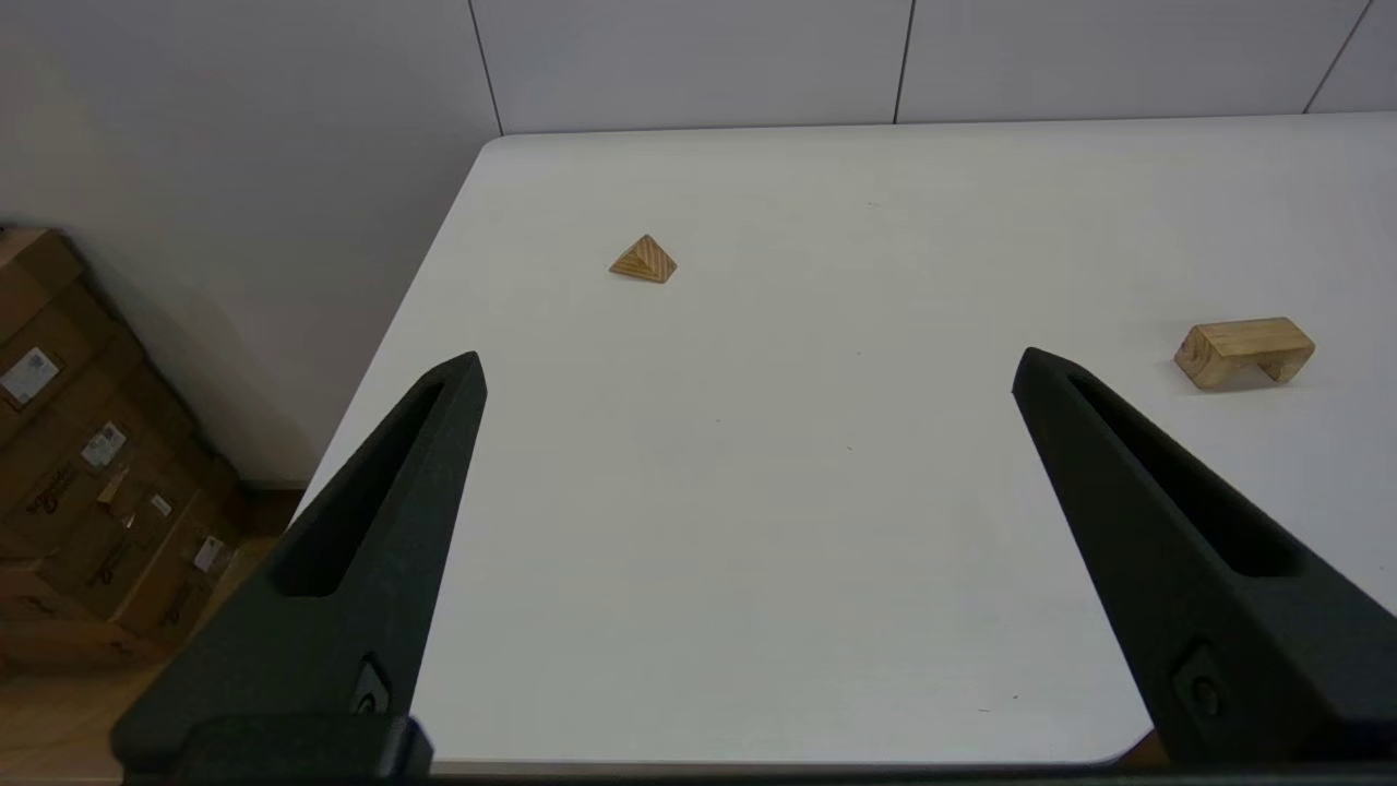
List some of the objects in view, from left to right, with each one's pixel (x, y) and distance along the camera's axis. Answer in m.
brown cardboard box: [35, 264]; 0.854 m
brown cardboard box: [40, 599]; 0.890 m
brown cardboard box: [43, 516]; 0.859 m
brown cardboard box: [50, 349]; 0.873 m
wooden pyramid: [644, 259]; 0.533 m
wooden bridge block: [1209, 354]; 0.427 m

